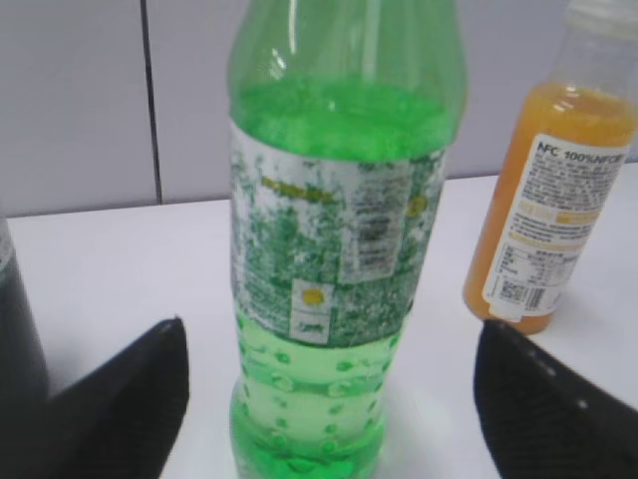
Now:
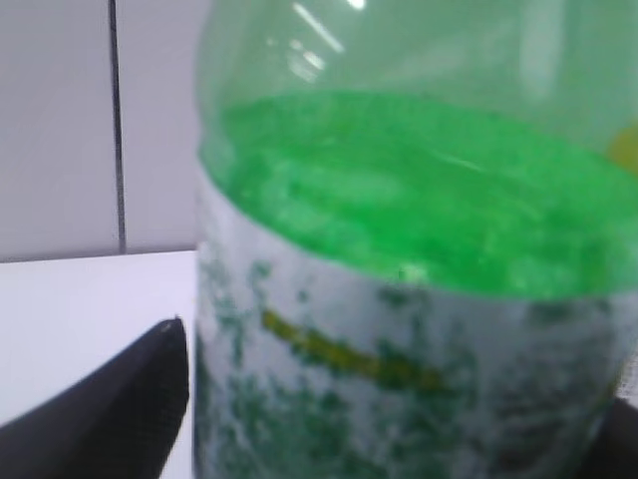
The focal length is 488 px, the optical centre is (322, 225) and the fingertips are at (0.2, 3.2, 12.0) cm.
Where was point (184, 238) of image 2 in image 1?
[204, 192]
